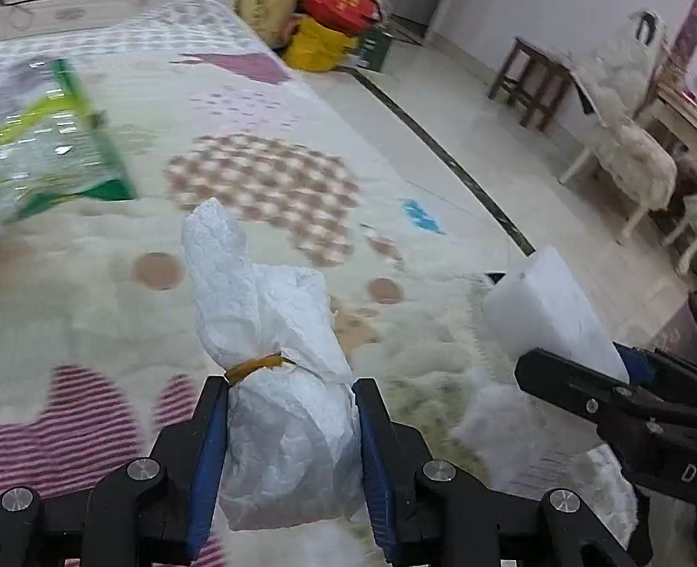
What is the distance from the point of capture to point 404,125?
1.698m

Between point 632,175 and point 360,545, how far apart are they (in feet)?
6.827

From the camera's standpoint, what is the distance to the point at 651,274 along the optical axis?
1764mm

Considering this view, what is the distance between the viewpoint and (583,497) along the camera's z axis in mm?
196

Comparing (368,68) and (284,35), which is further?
(368,68)

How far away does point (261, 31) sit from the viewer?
1606mm

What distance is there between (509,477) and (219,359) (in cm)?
16.5

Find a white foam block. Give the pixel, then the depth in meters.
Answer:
(546, 308), 0.160 meters

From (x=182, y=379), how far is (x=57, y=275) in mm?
85

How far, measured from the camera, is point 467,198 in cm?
145.1

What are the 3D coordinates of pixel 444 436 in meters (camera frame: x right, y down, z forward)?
(0.048, 0.073, 0.194)

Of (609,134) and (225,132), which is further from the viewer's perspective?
(609,134)

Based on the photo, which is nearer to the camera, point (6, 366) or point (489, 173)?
point (6, 366)

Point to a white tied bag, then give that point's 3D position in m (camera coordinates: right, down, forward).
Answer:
[275,364], at (-0.017, 0.019, 0.100)

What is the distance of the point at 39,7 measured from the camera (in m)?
1.004

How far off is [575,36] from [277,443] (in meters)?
3.009

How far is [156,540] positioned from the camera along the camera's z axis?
5.8 centimetres

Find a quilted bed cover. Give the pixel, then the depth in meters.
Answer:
(102, 280), 0.183 meters

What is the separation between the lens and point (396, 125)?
5.437ft

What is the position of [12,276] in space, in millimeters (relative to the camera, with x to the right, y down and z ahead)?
(-163, -4, 161)
